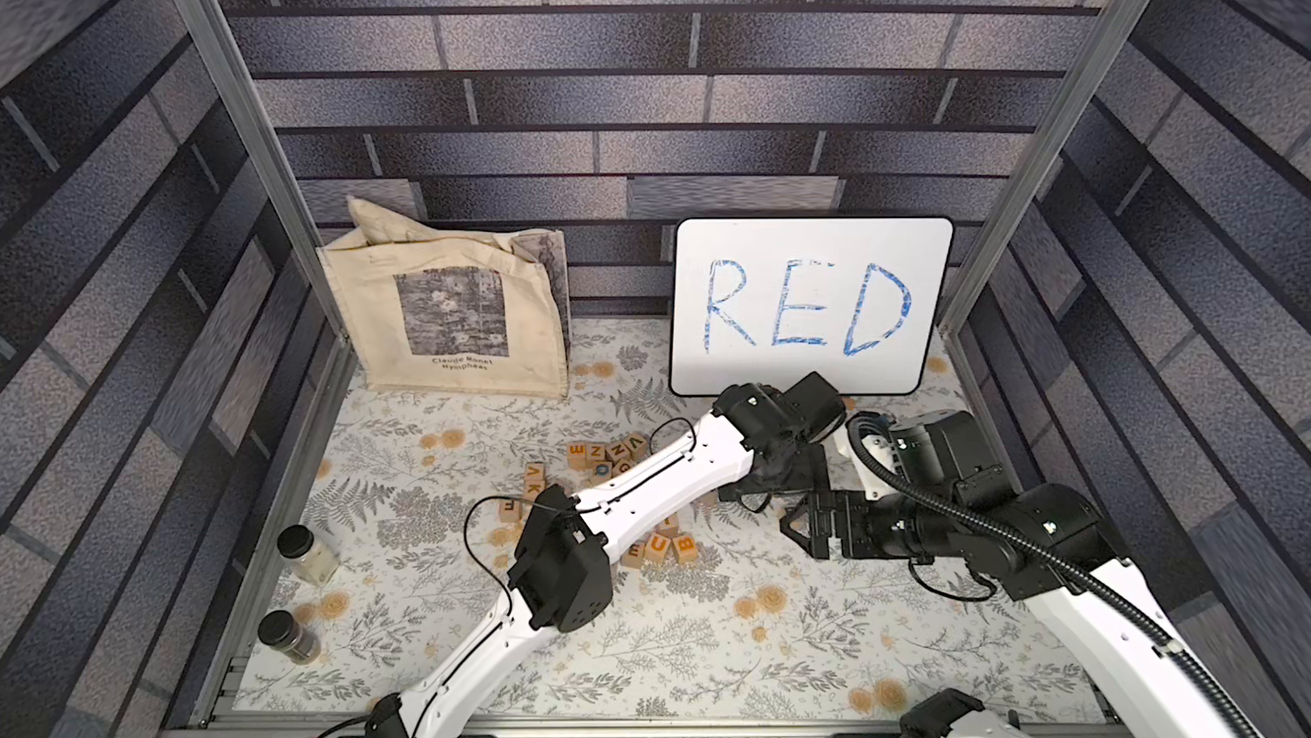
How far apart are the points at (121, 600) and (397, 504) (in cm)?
35.3
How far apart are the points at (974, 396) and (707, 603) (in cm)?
67.9
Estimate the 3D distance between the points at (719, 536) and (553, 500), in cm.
44.1
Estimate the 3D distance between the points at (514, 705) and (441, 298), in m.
0.594
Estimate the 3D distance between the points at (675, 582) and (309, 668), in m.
0.502
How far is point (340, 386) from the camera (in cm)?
115.7
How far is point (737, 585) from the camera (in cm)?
90.7
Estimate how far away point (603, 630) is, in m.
0.863
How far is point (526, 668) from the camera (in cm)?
83.1
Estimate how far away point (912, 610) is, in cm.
88.3
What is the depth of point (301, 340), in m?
1.128
